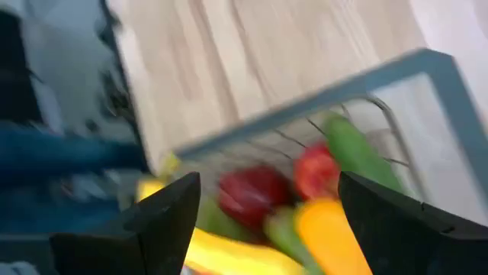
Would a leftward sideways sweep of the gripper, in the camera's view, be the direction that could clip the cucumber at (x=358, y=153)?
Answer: no
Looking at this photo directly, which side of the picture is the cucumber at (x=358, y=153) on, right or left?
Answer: right
